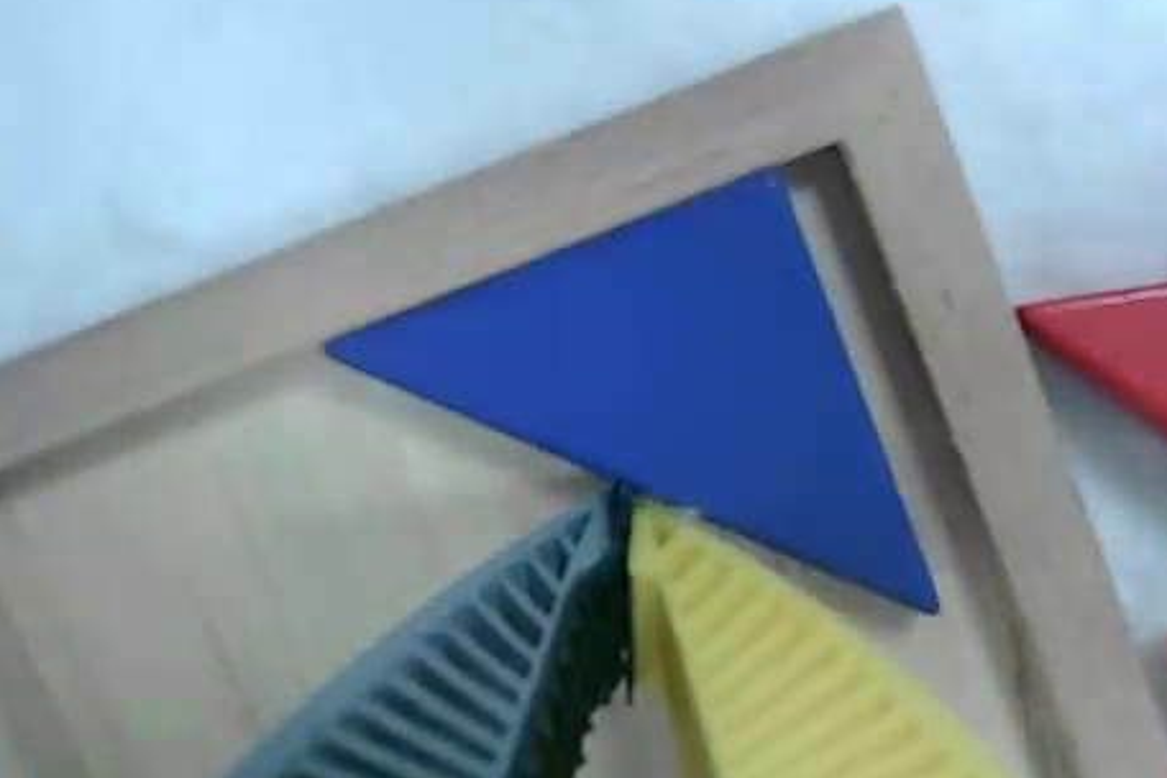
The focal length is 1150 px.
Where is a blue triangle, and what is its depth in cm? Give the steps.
Pixel: (669, 354)
Endpoints: (630, 481), (762, 176)
Apparent span = sqrt((762 - 630)^2 + (481 - 176)^2) = 332 px
Real span: about 3.4 cm
Distance from the camera = focal length * real span / apparent span = 1150 * 3.4 / 332 = 11.8 cm
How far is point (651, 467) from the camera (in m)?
0.118
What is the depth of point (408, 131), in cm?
12.0
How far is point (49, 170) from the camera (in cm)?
12.2
